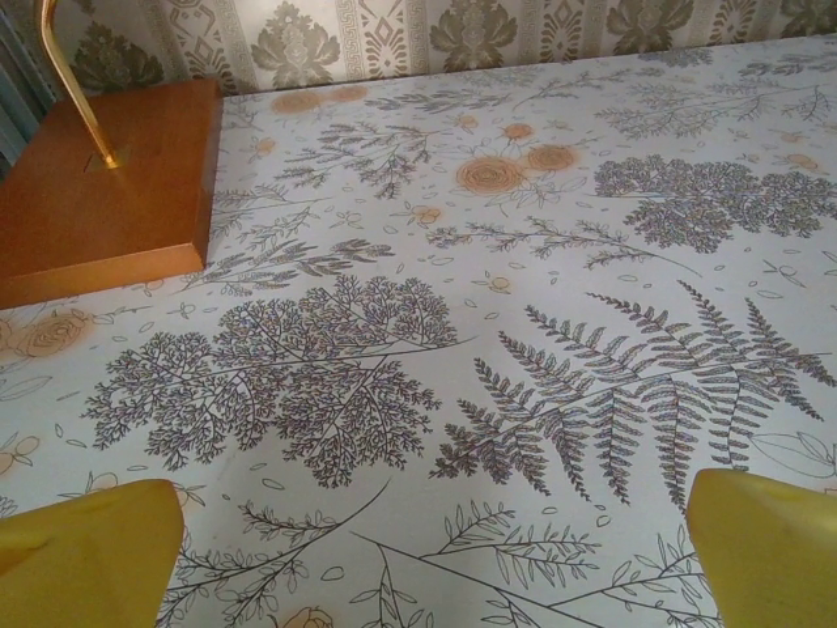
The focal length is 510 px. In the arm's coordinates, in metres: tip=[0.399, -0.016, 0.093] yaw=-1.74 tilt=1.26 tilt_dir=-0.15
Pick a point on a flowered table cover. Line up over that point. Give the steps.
Flowered table cover: pixel (498, 301)
Where the gripper would land: (449, 620)
Error right in the picture ≈ 0.027 m
Error up in the picture ≈ 0.127 m
Picture right, in the arm's axes = (cos(yaw), sin(yaw)) = (cos(-1.74), sin(-1.74)) = (-0.168, -0.986)
Picture up, in the arm's axes = (-sin(yaw), cos(yaw)) = (0.986, -0.168)
Move = error right · picture right + error up · picture up = 0.027 · (-0.168, -0.986) + 0.127 · (0.986, -0.168) = (0.121, -0.048) m
New position = tip + move = (0.399, -0.016) + (0.121, -0.048) = (0.520, -0.064) m
Length of the move = √(0.121² + (-0.048)²) = 0.130 m
Lined up already (within 0.02 m)? 0.130 ≥ 0.02, so no
